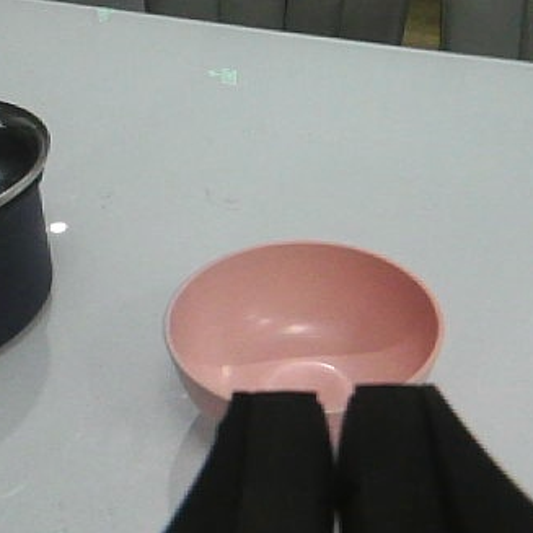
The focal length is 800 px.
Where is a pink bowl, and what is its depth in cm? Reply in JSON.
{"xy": [294, 317], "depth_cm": 44.4}
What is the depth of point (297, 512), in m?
0.08
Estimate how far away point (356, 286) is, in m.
0.44
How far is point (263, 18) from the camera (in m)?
1.36
